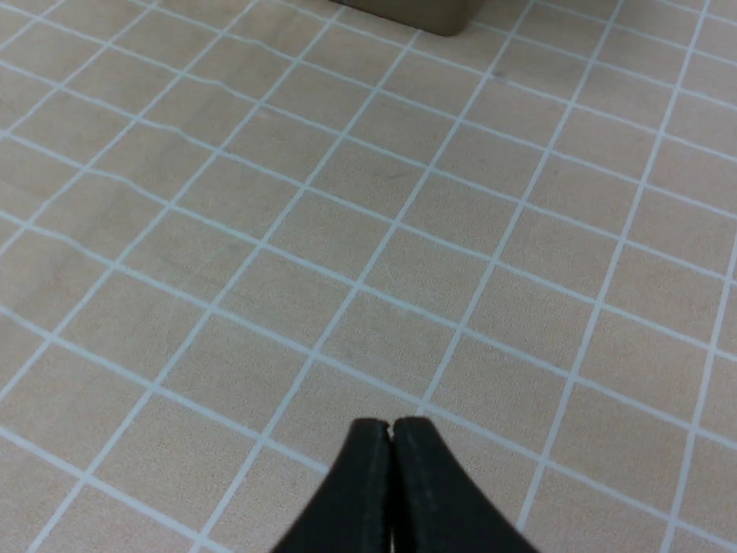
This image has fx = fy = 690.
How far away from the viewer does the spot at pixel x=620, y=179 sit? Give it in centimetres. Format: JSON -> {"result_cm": 34.1}
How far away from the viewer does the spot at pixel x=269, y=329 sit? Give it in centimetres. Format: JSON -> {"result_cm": 28.3}
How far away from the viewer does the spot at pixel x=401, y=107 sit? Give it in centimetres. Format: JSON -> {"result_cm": 36.4}
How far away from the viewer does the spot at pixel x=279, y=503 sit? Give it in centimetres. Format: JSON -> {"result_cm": 24.3}
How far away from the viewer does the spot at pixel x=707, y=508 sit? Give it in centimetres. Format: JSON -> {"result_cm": 24.8}
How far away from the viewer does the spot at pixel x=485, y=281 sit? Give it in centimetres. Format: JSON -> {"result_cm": 30.2}
